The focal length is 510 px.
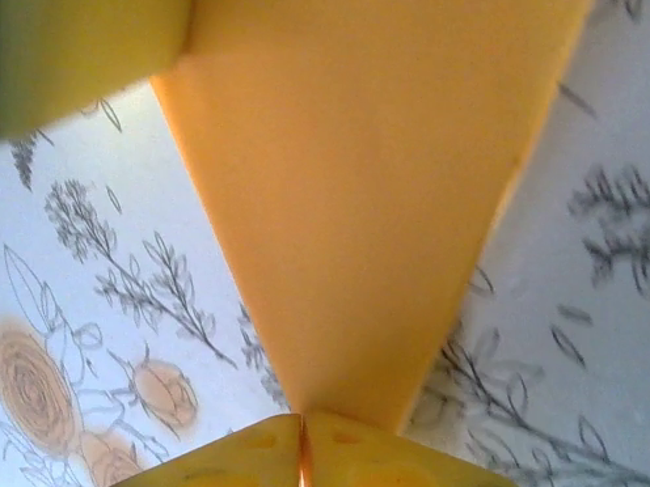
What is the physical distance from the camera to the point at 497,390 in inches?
2.93

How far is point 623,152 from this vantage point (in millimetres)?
60

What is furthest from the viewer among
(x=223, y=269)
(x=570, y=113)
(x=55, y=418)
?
(x=55, y=418)

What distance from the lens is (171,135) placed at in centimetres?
9.2

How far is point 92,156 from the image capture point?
4.12 inches

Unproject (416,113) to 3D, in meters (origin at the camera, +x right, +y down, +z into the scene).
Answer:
(0.012, -0.017, 0.068)

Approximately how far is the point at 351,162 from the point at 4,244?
105 millimetres

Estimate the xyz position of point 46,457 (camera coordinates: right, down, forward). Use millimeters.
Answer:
(-83, 64, 148)

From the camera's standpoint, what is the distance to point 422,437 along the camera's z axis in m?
0.083

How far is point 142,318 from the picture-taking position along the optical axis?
109 mm

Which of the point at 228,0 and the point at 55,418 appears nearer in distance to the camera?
the point at 228,0

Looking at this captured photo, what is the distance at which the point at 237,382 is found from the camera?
100mm

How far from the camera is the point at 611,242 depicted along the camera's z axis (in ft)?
0.206

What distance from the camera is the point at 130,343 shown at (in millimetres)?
114

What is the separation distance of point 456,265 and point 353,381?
0.027 meters

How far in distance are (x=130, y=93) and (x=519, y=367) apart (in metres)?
0.082

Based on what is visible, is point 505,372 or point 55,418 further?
point 55,418

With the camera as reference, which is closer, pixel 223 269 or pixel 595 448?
pixel 595 448

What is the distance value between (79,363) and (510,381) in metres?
0.104

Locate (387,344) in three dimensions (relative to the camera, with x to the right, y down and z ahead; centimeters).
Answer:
(1.0, 1.6, 8.0)

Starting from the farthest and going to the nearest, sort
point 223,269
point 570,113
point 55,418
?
1. point 55,418
2. point 223,269
3. point 570,113
